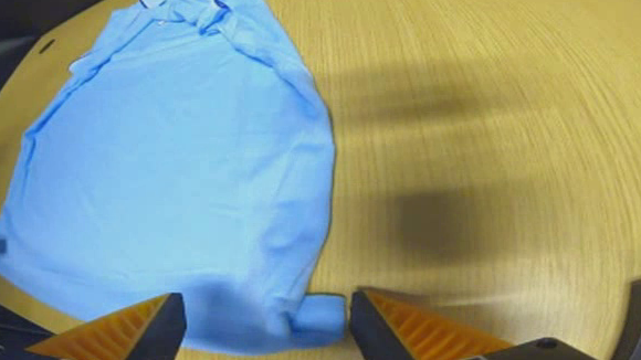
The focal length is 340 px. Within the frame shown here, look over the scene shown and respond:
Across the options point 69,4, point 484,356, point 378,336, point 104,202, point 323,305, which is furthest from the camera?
point 69,4

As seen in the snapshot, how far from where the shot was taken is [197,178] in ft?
0.777

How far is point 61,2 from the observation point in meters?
0.488

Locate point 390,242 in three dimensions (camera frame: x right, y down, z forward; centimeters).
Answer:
(4.2, 4.1, 18.9)

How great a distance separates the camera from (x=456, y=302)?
0.541ft

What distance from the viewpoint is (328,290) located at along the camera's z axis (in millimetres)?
184

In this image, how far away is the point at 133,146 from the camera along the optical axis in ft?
0.879

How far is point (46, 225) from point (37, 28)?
0.718 metres

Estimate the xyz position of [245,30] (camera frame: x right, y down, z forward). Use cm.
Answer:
(-6.8, -17.0, 29.6)

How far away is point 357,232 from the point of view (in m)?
0.196

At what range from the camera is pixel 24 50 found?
0.516 metres

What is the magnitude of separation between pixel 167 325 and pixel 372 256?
11.8cm

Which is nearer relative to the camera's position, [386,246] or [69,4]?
[386,246]

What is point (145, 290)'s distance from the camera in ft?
0.662

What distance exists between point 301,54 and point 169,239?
20.1 centimetres

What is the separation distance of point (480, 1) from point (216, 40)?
28.6 centimetres

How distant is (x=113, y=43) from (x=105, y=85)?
106mm

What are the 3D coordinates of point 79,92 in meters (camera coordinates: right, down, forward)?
(-0.313, -0.136, 0.341)

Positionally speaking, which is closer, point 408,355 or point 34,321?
point 408,355

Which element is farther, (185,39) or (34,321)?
(185,39)

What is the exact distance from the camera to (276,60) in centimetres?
26.5

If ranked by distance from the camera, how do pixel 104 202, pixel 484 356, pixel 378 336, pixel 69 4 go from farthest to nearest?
pixel 69 4
pixel 104 202
pixel 378 336
pixel 484 356

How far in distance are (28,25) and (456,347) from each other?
100.8 centimetres
